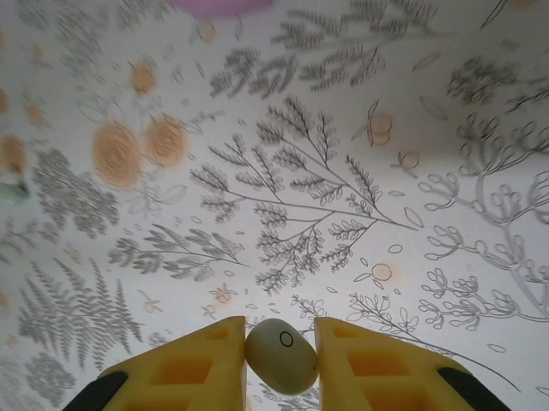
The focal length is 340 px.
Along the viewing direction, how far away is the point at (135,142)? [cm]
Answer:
About 20.3 cm from the camera.
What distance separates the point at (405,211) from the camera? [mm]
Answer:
Looks like 151 mm.
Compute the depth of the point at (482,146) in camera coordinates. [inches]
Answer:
The camera is 5.3 in from the point at (482,146).
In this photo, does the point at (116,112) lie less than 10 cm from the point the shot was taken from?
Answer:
No.
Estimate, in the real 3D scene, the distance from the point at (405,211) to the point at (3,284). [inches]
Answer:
Straight line: 13.6 in.
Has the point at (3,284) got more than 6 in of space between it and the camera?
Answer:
Yes.
